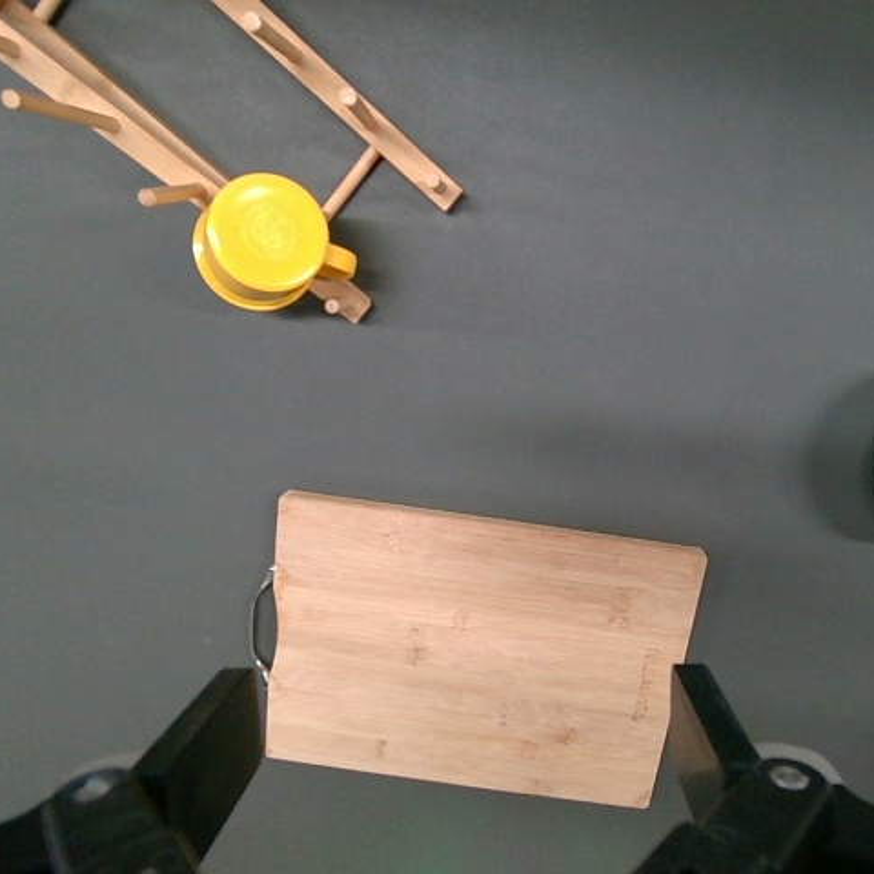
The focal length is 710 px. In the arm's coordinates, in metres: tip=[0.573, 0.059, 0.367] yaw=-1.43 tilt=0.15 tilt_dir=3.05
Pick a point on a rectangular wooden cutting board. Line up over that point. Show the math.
Rectangular wooden cutting board: pixel (479, 647)
Going straight down, the gripper lands at: (514, 413)
Error right in the image ≈ -0.031 m
Error up in the image ≈ -0.188 m
Image right, in the arm's axes = (cos(yaw), sin(yaw)) = (cos(-1.43), sin(-1.43)) = (0.140, -0.990)
Image up, in the arm's axes = (-sin(yaw), cos(yaw)) = (0.990, 0.140)
Move = error right · image right + error up · image up = -0.031 · (0.140, -0.990) + (-0.188) · (0.990, 0.140) = (-0.190, 0.004) m
Goal = tip + move = (0.573, 0.059) + (-0.190, 0.004) = (0.383, 0.063) m
Distance to move = √((-0.190)² + 0.004²) = 0.190 m
Lined up to begin with (within 0.02 m)? 0.190 ≥ 0.02, so no
